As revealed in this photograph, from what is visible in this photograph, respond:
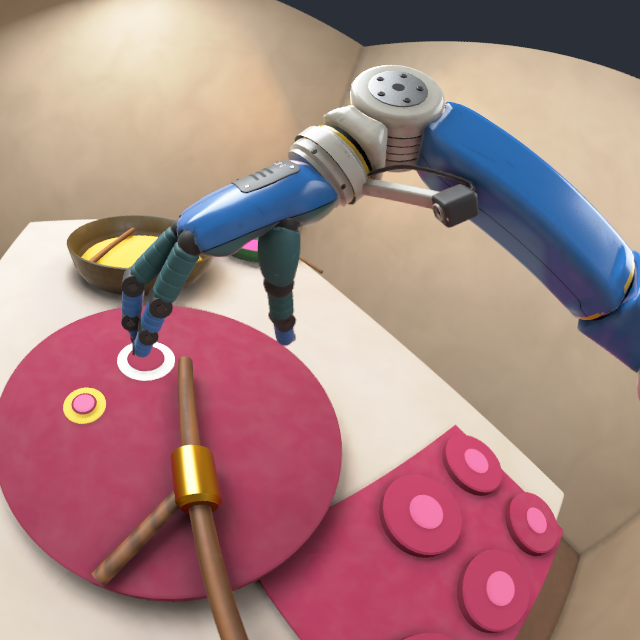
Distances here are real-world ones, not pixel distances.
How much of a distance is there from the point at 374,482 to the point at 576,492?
1586 mm

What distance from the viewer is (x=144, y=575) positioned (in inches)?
7.59

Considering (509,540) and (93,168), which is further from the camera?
(93,168)

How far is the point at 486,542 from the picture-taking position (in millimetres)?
363

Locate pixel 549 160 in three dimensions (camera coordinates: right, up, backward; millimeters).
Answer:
(1193, 829, -1067)

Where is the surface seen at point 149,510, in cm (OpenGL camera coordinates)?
(-20.2, -22.6, -26.2)

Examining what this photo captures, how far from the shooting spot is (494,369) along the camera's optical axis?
4.801 ft

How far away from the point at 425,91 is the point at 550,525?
748mm

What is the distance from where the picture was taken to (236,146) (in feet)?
6.394

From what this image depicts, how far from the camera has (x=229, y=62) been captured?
4.896ft

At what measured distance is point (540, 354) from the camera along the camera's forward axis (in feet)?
4.093

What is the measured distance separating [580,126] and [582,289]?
1670 mm

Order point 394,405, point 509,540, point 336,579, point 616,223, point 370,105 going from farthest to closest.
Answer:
1. point 616,223
2. point 394,405
3. point 509,540
4. point 336,579
5. point 370,105

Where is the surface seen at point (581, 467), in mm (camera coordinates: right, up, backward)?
(1393, -785, -1011)

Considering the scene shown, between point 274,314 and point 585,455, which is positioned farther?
point 585,455

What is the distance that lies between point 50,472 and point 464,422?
32.71 inches

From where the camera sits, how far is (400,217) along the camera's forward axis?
1889 millimetres

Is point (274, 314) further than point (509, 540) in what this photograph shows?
No

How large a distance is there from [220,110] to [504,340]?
7.844ft

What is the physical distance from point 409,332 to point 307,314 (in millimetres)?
1211

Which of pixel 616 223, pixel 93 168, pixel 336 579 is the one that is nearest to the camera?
pixel 336 579

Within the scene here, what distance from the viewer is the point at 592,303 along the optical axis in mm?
148

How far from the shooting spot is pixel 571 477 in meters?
1.049
